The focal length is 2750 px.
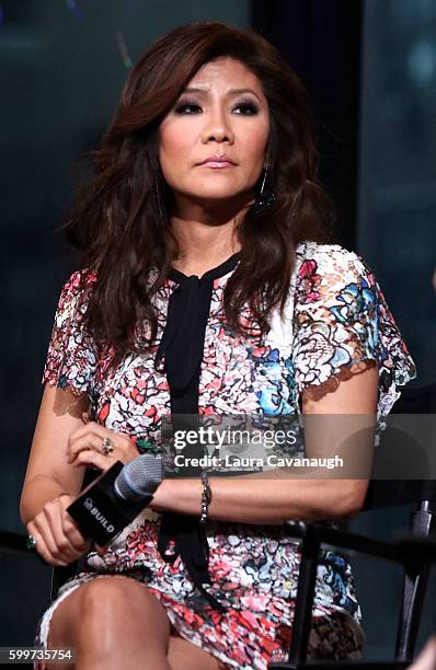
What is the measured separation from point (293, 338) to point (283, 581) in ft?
1.77

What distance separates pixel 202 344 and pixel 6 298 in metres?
2.78

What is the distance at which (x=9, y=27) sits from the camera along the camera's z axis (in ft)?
26.9

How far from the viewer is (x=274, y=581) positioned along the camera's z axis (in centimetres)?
523

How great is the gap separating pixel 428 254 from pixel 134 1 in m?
1.25

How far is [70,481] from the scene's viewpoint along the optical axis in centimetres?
581

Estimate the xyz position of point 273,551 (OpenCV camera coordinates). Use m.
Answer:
(0.11, 0.42, 5.30)

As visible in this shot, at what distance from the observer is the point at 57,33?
8250 millimetres

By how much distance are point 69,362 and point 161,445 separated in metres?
0.51

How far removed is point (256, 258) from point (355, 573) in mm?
2361

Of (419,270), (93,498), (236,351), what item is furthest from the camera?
(419,270)

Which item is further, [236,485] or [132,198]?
[132,198]

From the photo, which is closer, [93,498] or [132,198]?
[93,498]

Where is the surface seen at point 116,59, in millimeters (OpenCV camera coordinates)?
(-303, -824, 8211)

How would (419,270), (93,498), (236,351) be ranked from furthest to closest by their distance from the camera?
(419,270)
(236,351)
(93,498)

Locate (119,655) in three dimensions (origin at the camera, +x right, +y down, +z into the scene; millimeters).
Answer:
(-160, 524, 4492)

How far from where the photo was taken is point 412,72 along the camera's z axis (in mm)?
7605

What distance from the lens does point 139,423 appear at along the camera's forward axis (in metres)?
5.51

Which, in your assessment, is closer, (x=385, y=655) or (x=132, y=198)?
(x=132, y=198)

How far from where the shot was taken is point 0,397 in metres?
8.27

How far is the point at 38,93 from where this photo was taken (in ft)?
27.2

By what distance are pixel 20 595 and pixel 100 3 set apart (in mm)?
1791

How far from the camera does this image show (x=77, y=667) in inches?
183
